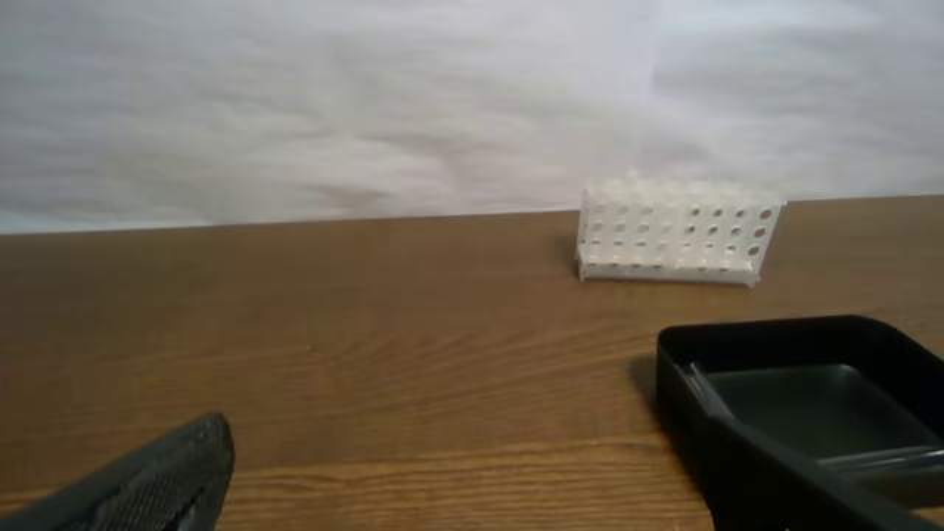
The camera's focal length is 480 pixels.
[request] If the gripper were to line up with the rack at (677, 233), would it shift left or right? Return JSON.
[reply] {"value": "right"}
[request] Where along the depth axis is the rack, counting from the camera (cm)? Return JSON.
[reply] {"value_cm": 47.9}
